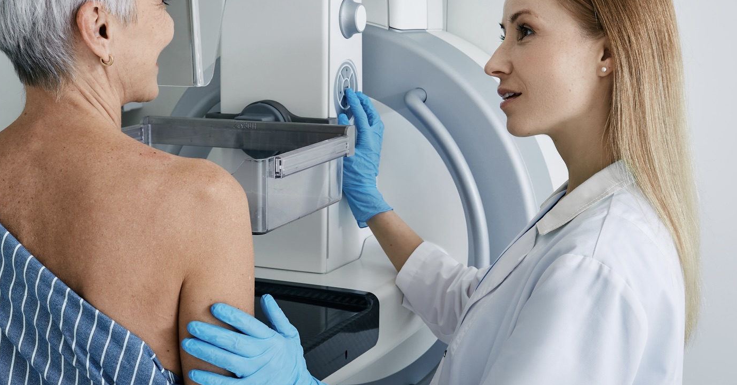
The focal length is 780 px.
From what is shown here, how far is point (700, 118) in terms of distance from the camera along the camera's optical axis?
1.96 metres

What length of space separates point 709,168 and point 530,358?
1.21 meters

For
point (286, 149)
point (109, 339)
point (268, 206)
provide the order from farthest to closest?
point (286, 149) → point (268, 206) → point (109, 339)

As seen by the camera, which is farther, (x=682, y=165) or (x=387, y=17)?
(x=387, y=17)

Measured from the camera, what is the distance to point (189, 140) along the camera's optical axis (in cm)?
144

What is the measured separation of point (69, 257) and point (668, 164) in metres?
0.80

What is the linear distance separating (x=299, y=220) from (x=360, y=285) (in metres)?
0.17

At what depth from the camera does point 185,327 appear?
0.85 m

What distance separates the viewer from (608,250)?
1.00 m

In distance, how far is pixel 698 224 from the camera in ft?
3.86

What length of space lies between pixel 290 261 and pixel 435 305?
295mm

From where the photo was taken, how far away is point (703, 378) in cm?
202

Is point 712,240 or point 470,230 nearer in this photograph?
point 470,230

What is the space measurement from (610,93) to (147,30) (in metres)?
0.65

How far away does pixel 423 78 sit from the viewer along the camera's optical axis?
1610mm

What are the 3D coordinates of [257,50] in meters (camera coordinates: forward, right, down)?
(1.49, -0.22, -0.28)

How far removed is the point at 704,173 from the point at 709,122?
0.42ft

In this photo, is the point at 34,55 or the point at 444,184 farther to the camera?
the point at 444,184

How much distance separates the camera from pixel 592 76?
112 centimetres

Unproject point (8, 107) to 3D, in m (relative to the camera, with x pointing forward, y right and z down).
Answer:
(1.88, -0.89, -0.21)

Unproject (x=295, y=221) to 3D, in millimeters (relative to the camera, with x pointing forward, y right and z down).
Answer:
(1513, -142, 56)

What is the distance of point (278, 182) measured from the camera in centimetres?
117

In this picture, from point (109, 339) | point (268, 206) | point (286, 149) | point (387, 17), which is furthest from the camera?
point (387, 17)
